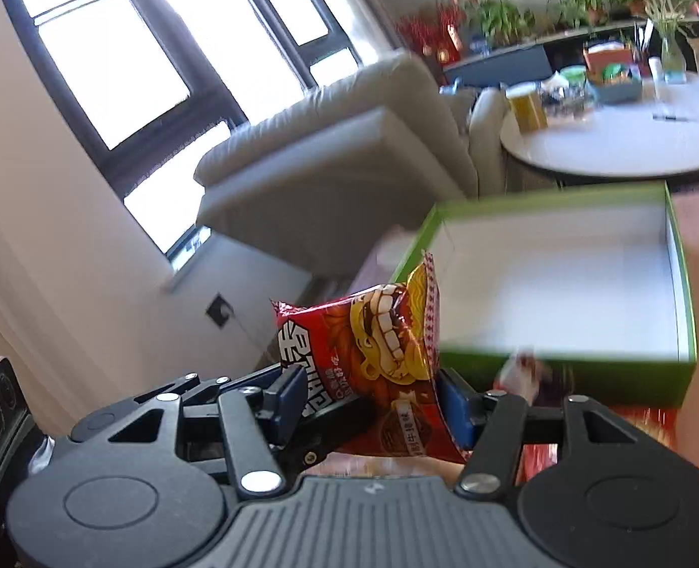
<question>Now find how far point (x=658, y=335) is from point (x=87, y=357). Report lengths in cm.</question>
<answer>113.1</answer>
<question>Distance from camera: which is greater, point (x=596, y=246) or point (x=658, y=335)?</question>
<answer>point (x=596, y=246)</answer>
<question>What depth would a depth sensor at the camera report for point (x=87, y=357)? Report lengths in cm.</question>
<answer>80.6</answer>
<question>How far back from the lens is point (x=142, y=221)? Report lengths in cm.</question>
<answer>108.1</answer>
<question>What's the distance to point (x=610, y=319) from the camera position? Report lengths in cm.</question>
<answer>26.9</answer>
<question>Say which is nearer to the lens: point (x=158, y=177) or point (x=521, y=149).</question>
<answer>point (x=521, y=149)</answer>
